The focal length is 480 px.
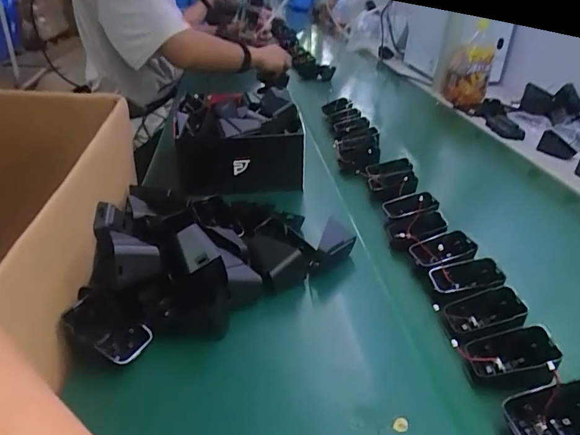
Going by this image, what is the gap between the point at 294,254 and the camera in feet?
1.615

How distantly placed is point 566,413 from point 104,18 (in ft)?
3.311

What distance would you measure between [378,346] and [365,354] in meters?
0.016

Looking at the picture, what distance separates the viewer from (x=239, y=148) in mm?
692

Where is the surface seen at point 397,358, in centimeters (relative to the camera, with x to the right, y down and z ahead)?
(9.6, 12.6, 42.4)

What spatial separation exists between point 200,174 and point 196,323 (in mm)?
390

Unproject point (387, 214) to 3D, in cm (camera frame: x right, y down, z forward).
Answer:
(13.2, -0.4, 64.1)

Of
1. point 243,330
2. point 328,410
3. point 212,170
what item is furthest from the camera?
point 212,170

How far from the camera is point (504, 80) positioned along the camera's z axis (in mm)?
1527

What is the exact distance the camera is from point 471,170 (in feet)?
4.351

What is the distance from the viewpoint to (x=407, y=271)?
552mm

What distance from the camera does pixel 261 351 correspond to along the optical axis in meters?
0.428

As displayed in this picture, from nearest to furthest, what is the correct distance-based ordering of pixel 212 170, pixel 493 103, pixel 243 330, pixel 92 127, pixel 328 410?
pixel 328 410 → pixel 243 330 → pixel 92 127 → pixel 212 170 → pixel 493 103

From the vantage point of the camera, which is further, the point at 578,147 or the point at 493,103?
the point at 493,103

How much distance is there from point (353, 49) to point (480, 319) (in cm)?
198.5

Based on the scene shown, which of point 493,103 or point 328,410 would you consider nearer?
point 328,410

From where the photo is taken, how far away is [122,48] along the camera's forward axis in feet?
3.347

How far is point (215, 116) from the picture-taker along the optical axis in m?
0.701

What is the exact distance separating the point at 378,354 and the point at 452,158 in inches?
37.17

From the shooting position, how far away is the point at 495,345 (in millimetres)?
423

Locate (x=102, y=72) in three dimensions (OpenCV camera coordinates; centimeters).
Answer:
(-46.2, -35.7, 117.2)

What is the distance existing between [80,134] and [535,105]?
43.62 inches

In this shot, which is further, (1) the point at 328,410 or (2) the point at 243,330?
(2) the point at 243,330
